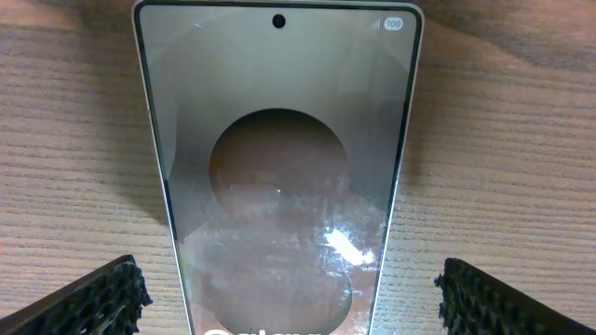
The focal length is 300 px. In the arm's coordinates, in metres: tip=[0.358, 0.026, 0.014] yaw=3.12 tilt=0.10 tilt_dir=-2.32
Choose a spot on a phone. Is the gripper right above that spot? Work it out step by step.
Phone: pixel (278, 177)
Going straight down, the gripper lands at: (294, 243)
Offset right in the picture ≈ -0.006 m
Offset up in the picture ≈ 0.027 m
Picture right, in the arm's axes = (cos(yaw), sin(yaw)) = (cos(3.12), sin(3.12)) = (-1.000, 0.022)
Picture up, in the arm's axes = (-sin(yaw), cos(yaw)) = (-0.022, -1.000)
Move = offset right · picture right + offset up · picture up = -0.006 · (-1.000, 0.022) + 0.027 · (-0.022, -1.000) = (0.005, -0.027) m
Goal = tip + move = (0.358, 0.026) + (0.005, -0.027) = (0.363, -0.001) m
Distance to move = √(0.005² + (-0.027)²) = 0.027 m
Lined up (within 0.02 m)? 0.027 ≥ 0.02, so no
